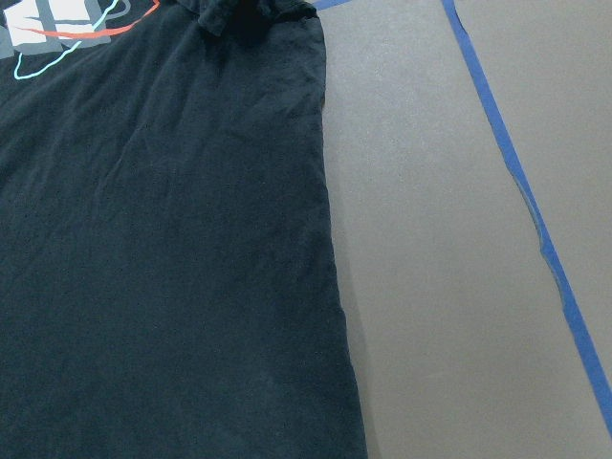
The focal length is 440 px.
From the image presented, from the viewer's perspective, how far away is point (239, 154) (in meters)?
0.355

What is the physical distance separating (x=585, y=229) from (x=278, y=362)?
0.225 metres

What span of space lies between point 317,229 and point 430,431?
15.1 centimetres

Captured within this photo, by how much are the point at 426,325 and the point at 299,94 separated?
0.206m

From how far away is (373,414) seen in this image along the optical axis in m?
0.283

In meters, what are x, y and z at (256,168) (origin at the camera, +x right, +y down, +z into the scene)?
(-0.040, -0.047, 0.348)

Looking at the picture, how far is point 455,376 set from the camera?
0.926 feet

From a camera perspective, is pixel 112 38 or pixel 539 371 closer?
pixel 539 371

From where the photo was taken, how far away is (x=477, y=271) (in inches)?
11.79

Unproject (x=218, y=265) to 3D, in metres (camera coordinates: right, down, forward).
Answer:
(-0.066, 0.028, 0.329)

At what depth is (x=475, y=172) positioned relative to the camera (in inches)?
12.61

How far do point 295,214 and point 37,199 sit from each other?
221 mm

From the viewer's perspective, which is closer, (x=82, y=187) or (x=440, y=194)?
(x=440, y=194)

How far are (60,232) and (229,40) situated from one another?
0.216 metres

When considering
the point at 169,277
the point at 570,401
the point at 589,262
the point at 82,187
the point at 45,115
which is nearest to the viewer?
the point at 570,401

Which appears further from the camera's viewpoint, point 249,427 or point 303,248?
point 303,248

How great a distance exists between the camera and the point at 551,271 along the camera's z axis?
0.956 feet

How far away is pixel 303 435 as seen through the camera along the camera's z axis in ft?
0.925

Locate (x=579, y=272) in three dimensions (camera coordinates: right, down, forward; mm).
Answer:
(178, 29, 289)

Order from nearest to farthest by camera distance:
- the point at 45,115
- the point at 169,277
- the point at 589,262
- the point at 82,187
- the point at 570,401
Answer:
1. the point at 570,401
2. the point at 589,262
3. the point at 169,277
4. the point at 82,187
5. the point at 45,115

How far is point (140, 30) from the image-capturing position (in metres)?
0.406

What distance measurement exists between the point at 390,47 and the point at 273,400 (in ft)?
0.942

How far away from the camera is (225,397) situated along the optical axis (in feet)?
0.979
